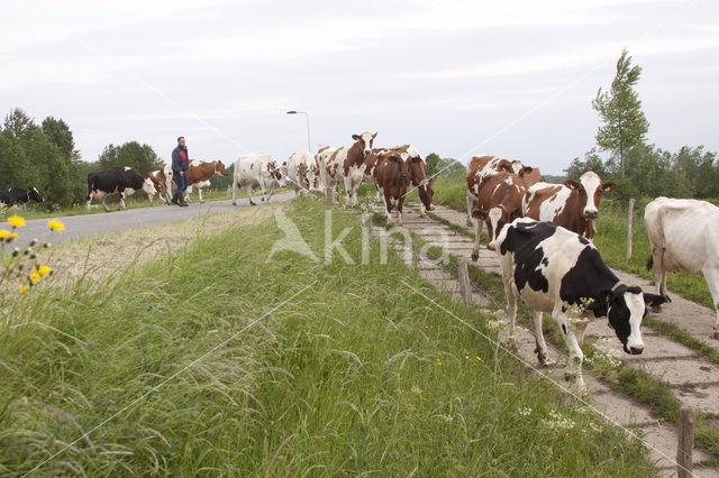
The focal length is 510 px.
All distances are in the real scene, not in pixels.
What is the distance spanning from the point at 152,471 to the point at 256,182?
17552 millimetres

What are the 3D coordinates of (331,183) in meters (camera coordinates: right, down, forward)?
(-1.11, -2.23, 20.59)

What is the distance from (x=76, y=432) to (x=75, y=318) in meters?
1.10

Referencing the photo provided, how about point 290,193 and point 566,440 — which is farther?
point 290,193

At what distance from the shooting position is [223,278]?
5.00 meters

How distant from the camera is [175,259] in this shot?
529cm

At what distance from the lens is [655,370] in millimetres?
5758

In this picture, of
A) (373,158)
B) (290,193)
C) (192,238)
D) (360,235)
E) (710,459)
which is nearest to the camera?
(710,459)

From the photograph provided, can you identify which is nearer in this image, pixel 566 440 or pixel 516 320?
pixel 566 440

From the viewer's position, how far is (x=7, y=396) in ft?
8.11

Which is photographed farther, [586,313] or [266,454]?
[586,313]

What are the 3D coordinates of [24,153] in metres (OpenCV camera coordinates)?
(-35.23, -9.03, 53.88)

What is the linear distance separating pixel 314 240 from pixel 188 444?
527 centimetres

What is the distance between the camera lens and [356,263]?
7742 mm

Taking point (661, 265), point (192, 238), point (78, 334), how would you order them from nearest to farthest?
1. point (78, 334)
2. point (192, 238)
3. point (661, 265)

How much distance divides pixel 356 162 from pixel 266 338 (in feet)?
46.5

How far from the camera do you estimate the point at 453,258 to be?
10609mm

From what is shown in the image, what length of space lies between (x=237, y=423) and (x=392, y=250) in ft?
21.2

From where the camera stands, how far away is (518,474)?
338cm

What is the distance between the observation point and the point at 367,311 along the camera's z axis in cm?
539

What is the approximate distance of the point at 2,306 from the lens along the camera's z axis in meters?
3.06

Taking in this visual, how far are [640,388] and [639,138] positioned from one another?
5553 centimetres

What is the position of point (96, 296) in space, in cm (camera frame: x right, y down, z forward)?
(-189, 42, 368)
